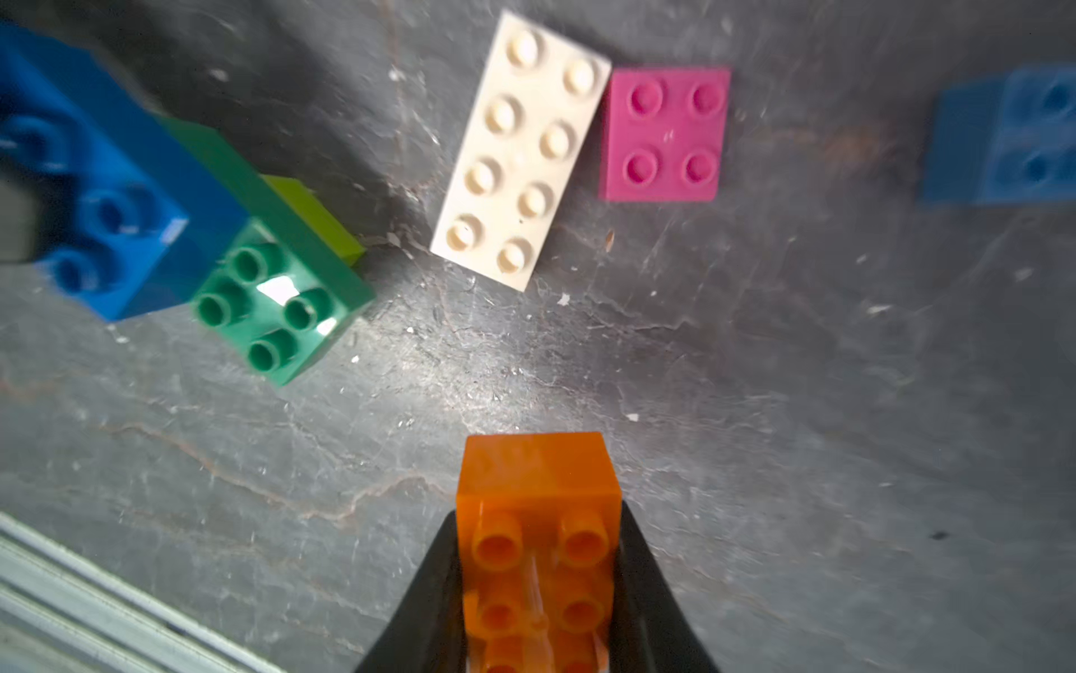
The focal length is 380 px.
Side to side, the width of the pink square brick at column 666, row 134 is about 0.034 m.
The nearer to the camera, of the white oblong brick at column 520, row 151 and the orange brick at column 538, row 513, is the orange brick.
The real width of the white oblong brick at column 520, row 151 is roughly 0.033 m.
